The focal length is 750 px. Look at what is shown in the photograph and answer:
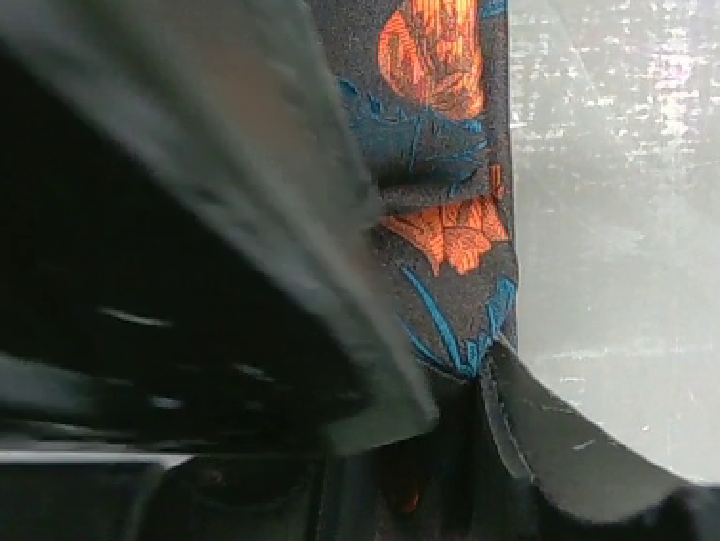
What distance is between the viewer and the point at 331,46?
0.416 ft

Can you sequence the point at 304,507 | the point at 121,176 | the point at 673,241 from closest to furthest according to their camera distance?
the point at 121,176 < the point at 304,507 < the point at 673,241

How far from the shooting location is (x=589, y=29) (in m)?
0.133

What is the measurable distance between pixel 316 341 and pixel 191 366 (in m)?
0.010

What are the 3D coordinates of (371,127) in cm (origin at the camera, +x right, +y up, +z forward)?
(0.2, 2.5, 13.0)

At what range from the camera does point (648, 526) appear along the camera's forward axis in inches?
1.51

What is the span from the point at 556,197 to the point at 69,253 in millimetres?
111

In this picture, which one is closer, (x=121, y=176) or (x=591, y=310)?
(x=121, y=176)

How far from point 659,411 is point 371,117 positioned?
89 mm

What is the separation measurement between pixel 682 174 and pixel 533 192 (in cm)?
2.9

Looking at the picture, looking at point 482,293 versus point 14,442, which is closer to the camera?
point 14,442

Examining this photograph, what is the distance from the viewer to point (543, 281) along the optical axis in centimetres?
15.0

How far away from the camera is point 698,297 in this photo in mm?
148

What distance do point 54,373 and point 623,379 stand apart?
0.410 ft

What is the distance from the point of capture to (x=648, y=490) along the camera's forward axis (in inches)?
2.47

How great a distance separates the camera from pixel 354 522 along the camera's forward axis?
0.325ft

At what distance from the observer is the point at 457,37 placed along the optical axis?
0.125 metres

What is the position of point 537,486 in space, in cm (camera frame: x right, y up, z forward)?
(1.7, -2.0, 6.9)

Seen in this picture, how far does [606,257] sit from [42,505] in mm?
130

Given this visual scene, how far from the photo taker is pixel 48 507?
3.5 cm

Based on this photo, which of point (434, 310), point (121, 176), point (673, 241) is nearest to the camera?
point (121, 176)

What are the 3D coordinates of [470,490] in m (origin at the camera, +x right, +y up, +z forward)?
(0.019, -0.038, 0.129)

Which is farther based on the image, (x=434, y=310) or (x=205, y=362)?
(x=434, y=310)
